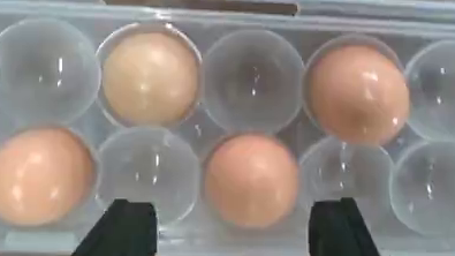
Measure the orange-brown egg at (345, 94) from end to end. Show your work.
Actual span ≈ 4.4 cm
Endpoints: (306, 94), (408, 94)
Span in the image = 408 − 306 = 102 px
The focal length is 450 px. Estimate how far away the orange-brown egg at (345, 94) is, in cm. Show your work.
Depth = focal length × actual span / span in the image = 450 × 4.4 / 102 = 19.4 cm
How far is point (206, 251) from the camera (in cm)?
20.3
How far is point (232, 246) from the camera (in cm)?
20.6
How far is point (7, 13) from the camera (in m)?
0.195
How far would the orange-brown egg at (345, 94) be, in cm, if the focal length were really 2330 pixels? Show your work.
Depth = focal length × actual span / span in the image = 2330 × 4.4 / 102 = 100.5 cm
